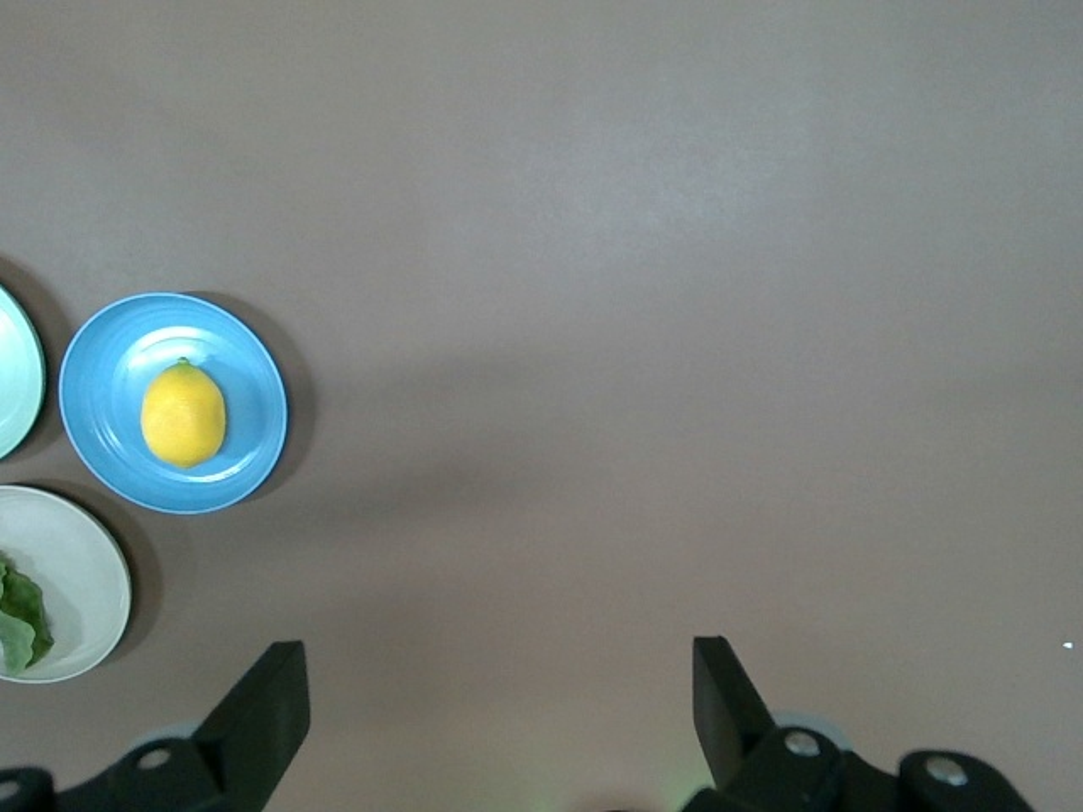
Side to side, the width of the lemon is about 3 in.
The true width of the blue plate is 8 in.
The lemon appears at a camera distance of 21 in.
The distance from the camera to the blue plate is 22 in.
